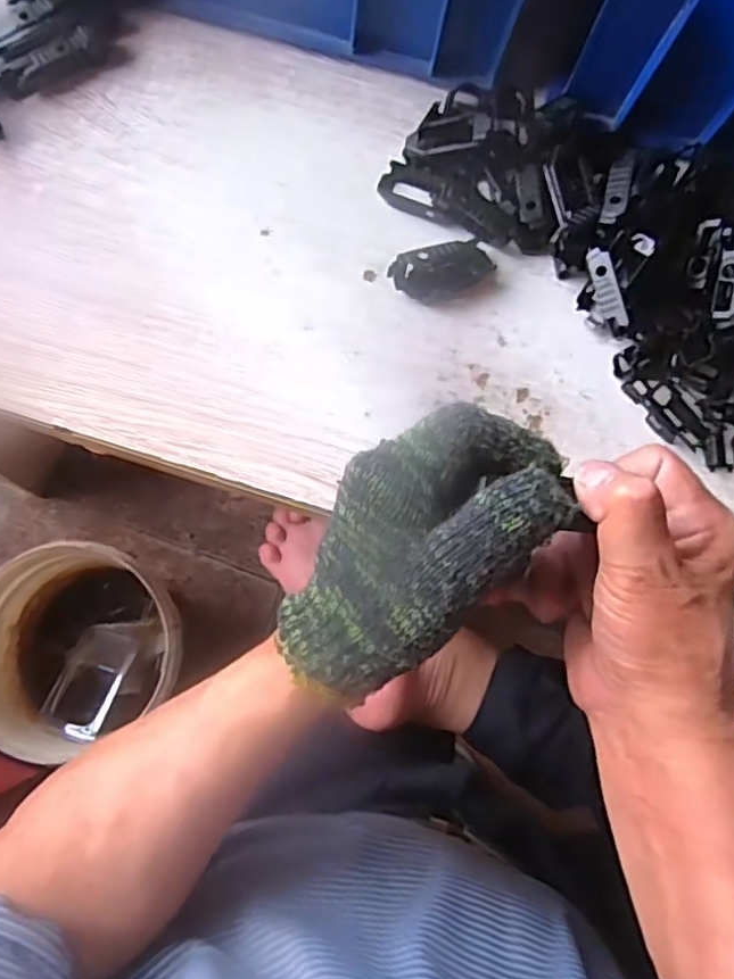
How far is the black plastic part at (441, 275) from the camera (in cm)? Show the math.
Opposite edges: (393, 285), (495, 263)
Actual span ≈ 5.8 cm
Span in pixels = √((495 - 393)² + (285 - 263)²) = 104 px
Focal length ≈ 690 px
Distance = focal length · actual span / span in pixels = 690 · 5.8 / 104 = 38.5 cm
